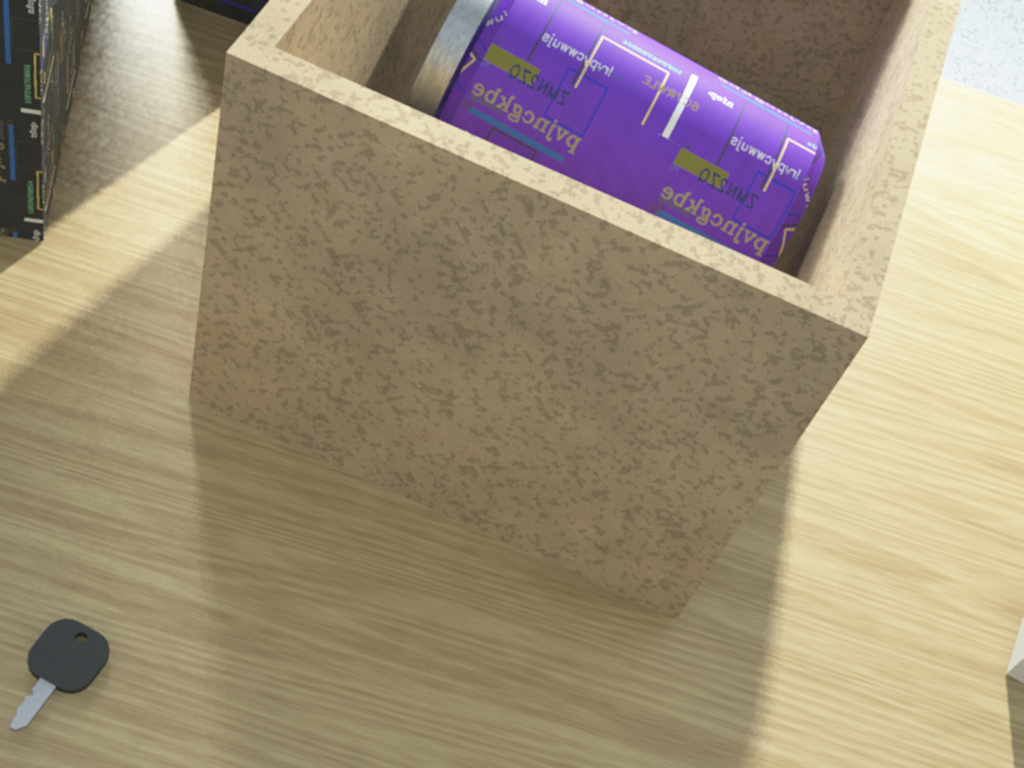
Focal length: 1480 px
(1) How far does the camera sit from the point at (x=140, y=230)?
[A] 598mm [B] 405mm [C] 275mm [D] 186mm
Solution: A
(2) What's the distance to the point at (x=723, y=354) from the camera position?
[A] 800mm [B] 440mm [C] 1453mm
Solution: B
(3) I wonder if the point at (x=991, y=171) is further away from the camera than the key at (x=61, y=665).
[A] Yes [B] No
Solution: A
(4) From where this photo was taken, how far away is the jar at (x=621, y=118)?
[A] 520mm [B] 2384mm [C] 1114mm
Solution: A
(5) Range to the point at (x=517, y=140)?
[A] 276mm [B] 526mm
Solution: B
